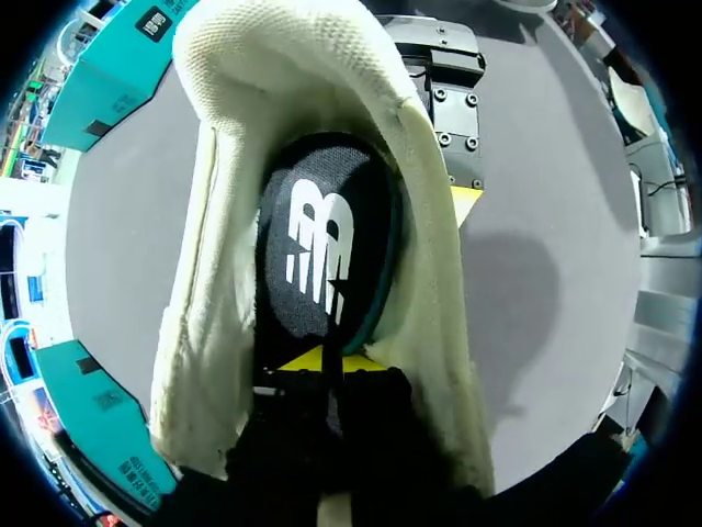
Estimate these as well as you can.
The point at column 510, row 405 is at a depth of 0.120 m.
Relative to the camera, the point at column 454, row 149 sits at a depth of 0.075 m.
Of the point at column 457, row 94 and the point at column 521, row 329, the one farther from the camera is the point at column 521, row 329.
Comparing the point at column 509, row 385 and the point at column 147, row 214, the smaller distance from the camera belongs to the point at column 509, row 385.
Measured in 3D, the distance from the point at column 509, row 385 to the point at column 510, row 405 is 0.023 m.
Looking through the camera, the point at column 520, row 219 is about 0.118 m away.
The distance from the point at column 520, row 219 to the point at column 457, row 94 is 0.095 m.
